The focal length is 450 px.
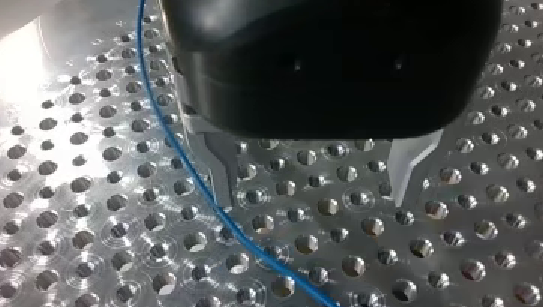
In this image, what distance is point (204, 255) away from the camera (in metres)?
0.179

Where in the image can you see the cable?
(183,154)

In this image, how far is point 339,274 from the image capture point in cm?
17.2

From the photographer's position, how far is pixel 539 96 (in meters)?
0.228

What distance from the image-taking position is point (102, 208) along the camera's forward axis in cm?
19.5

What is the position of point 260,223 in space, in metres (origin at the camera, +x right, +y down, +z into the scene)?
(-0.005, 0.029, 0.189)

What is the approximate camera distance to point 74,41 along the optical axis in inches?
10.54

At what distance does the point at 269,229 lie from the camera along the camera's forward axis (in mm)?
186

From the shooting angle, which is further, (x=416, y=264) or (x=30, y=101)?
(x=30, y=101)

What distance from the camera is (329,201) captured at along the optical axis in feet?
0.633

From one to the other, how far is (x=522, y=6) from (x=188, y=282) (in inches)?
9.88

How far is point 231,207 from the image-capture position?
193mm

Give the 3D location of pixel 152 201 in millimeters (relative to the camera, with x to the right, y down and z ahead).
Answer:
(-51, 21, 196)

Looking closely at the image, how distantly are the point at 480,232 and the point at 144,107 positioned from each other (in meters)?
0.166

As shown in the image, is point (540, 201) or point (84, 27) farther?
point (84, 27)

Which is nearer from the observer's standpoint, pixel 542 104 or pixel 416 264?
pixel 416 264

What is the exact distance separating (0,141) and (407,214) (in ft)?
0.625

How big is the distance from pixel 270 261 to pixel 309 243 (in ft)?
0.058
